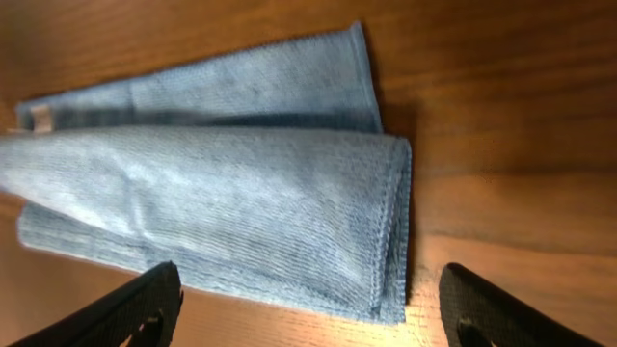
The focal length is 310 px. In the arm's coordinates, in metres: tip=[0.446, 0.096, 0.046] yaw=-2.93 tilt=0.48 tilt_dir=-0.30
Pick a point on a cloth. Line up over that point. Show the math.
Cloth: pixel (217, 164)
Spot straight below the gripper: (338, 247)
Gap right in the picture: about -0.058 m
Gap up in the picture: about 0.028 m
Picture right, in the arm's axes = (cos(yaw), sin(yaw)) = (cos(-2.93), sin(-2.93)) = (-0.978, -0.210)
Picture up, in the arm's axes = (-sin(yaw), cos(yaw)) = (0.210, -0.978)
Move = gap right * picture right + gap up * picture up = -0.058 * (-0.978, -0.210) + 0.028 * (0.210, -0.978) = (0.063, -0.015) m
Goal = tip + move = (0.446, 0.096) + (0.063, -0.015) = (0.509, 0.081) m
Distance to move = sqrt(0.063^2 + (-0.015)^2) = 0.065 m
Lined up before the move (within 0.02 m)? 0.065 >= 0.02, so no
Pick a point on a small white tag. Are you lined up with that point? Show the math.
Small white tag: pixel (41, 111)
Spot straight below the gripper: (338, 247)
Gap right in the picture: about -0.252 m
Gap up in the picture: about 0.050 m
Picture right, in the arm's axes = (cos(yaw), sin(yaw)) = (cos(-2.93), sin(-2.93)) = (-0.978, -0.210)
Picture up, in the arm's axes = (-sin(yaw), cos(yaw)) = (0.210, -0.978)
Move = gap right * picture right + gap up * picture up = -0.252 * (-0.978, -0.210) + 0.050 * (0.210, -0.978) = (0.257, 0.004) m
Goal = tip + move = (0.446, 0.096) + (0.257, 0.004) = (0.703, 0.100) m
Distance to move = sqrt(0.257^2 + 0.004^2) = 0.257 m
Lined up (within 0.02 m)? 0.257 >= 0.02, so no
